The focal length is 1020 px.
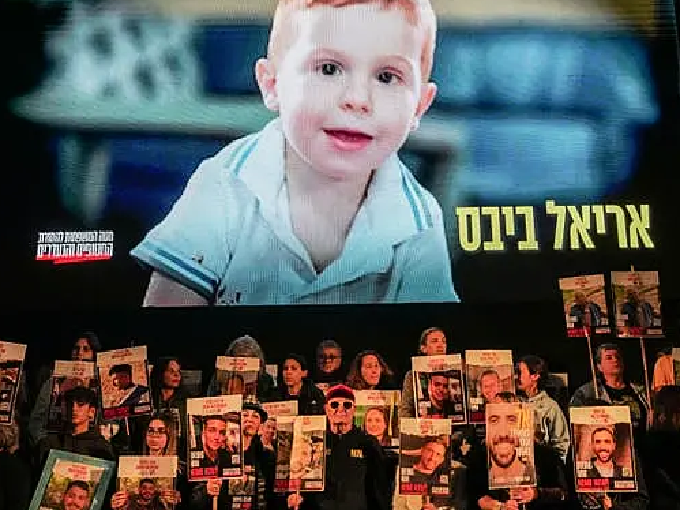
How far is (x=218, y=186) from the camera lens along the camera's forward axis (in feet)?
16.0

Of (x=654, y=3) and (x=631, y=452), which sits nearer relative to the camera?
(x=631, y=452)

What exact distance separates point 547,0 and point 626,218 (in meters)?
1.18

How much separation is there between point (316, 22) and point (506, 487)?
2.36 metres

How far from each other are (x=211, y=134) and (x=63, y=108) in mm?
738

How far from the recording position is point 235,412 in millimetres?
4305

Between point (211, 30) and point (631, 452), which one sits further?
point (211, 30)

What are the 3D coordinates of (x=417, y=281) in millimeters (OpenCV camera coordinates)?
(359, 123, 4715)

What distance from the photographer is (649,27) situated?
5019 mm

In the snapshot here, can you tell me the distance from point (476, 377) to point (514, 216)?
2.67ft

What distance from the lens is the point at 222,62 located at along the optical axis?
16.4ft

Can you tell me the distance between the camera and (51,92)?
5.01m

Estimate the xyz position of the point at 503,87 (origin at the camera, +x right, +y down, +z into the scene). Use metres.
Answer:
(0.80, -0.81, 4.95)

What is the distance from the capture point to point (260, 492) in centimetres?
437

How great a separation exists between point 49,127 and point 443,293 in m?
2.06

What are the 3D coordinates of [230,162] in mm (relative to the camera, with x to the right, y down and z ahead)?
(-522, -441, 4907)

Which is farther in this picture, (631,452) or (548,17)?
(548,17)

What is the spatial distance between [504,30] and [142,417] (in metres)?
2.53

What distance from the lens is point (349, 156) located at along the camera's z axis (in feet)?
16.0

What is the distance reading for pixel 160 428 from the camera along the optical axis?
4481 mm

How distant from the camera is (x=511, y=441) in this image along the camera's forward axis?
428 cm
